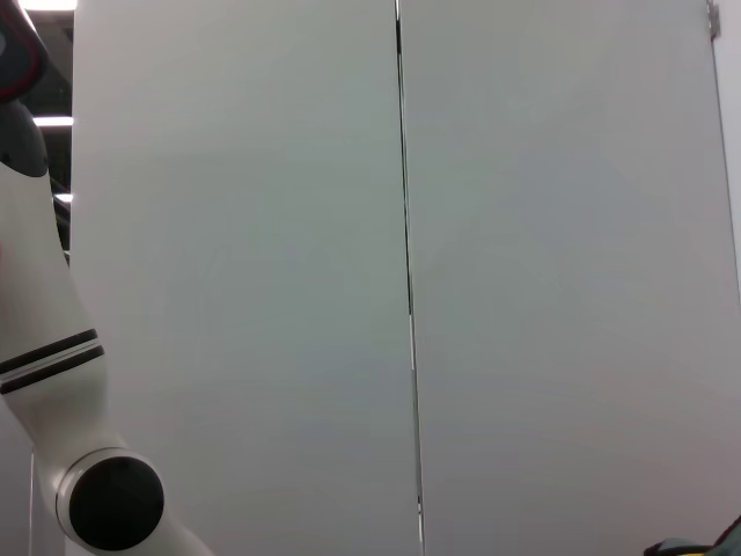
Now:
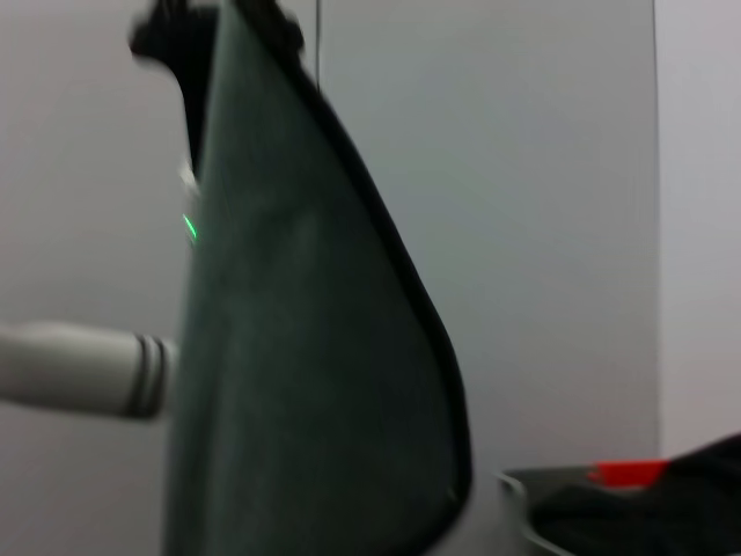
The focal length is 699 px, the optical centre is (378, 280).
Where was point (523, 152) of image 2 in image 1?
[602, 239]
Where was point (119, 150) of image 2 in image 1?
[236, 259]
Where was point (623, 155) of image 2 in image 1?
[700, 236]
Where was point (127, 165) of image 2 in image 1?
[243, 272]
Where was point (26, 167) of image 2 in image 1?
[158, 280]
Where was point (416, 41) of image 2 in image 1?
[495, 143]
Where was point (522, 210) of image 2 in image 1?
[604, 294]
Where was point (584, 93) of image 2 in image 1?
[658, 179]
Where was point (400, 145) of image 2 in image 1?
[484, 239]
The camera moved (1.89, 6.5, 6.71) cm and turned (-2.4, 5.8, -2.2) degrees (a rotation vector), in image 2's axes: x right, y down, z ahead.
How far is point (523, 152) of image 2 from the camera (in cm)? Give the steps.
Same point in image 1: (602, 239)
Lens distortion: small
With the camera's turn undone = (602, 239) rotated by (2.4, -5.8, 2.2) degrees = (529, 218)
Disparity in y = 218 − 152 = 66 px
Pixels from centre = 218 − 280 = -62 px
Depth = (focal length × move down − pixels from centre × move ahead) ÷ disparity = (699 × 6.5 − (-62) × 6.71) ÷ 66 = (4543.5 − (-416.02)) ÷ 66 = 4959.52 ÷ 66 = 75.1 cm
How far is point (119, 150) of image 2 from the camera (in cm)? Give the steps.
Same point in image 1: (236, 259)
Lens distortion: small
With the camera's turn undone = (236, 259) rotated by (2.4, -5.8, 2.2) degrees = (162, 222)
Disparity in y = 222 − 150 = 72 px
Pixels from centre = 222 − 280 = -58 px
Depth = (focal length × move down − pixels from centre × move ahead) ÷ disparity = (699 × 6.5 − (-58) × 6.71) ÷ 72 = (4543.5 − (-389.18)) ÷ 72 = 4932.68 ÷ 72 = 68.5 cm
